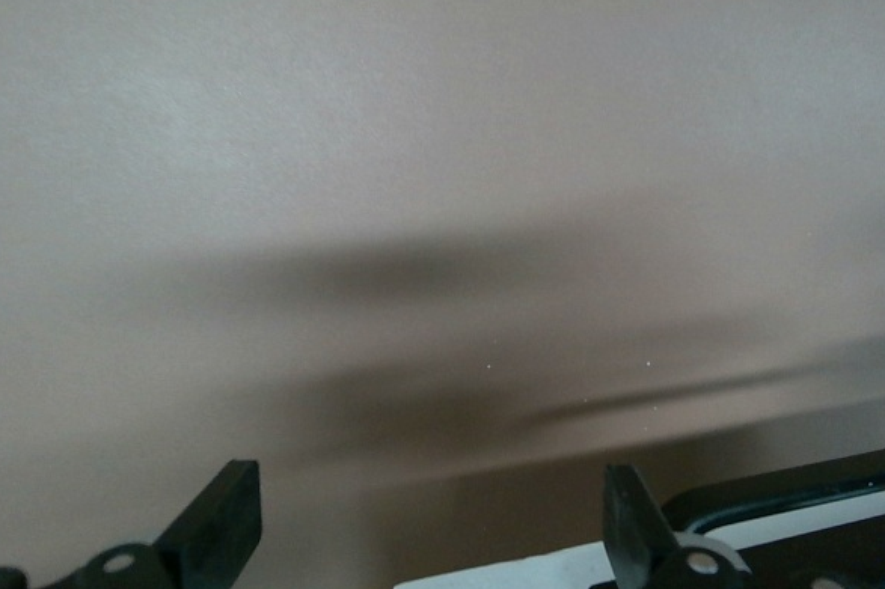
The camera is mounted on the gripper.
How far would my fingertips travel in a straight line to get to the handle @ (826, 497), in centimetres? 13.7 cm.
